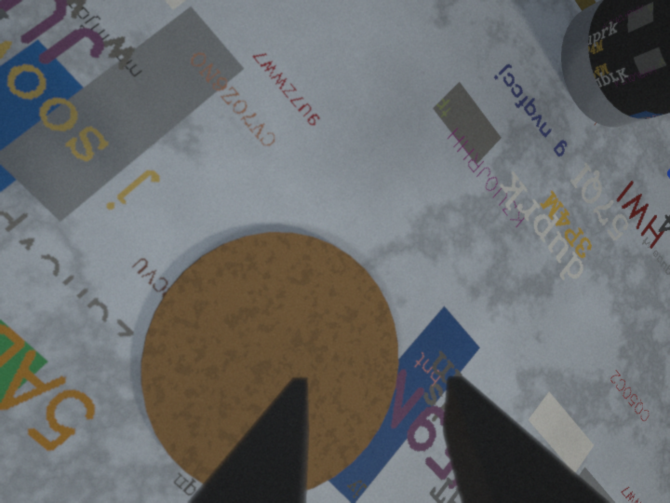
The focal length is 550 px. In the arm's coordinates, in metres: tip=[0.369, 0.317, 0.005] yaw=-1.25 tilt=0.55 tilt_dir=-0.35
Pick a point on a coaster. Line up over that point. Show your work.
Coaster: pixel (266, 340)
Where the gripper would land: (280, 352)
Offset right in the picture: about -0.005 m
Offset up in the picture: about 0.004 m
Picture right, in the arm's axes = (cos(yaw), sin(yaw)) = (cos(-1.25), sin(-1.25)) = (0.315, -0.949)
Picture up, in the arm's axes = (-sin(yaw), cos(yaw)) = (0.949, 0.315)
Move = offset right * picture right + offset up * picture up = -0.005 * (0.315, -0.949) + 0.004 * (0.949, 0.315) = (0.002, 0.006) m
Goal = tip + move = (0.369, 0.317) + (0.002, 0.006) = (0.371, 0.323) m
Length of the move = sqrt(0.002^2 + 0.006^2) = 0.006 m
Lined up to begin with (within 0.02 m)? 0.006 < 0.02, so yes
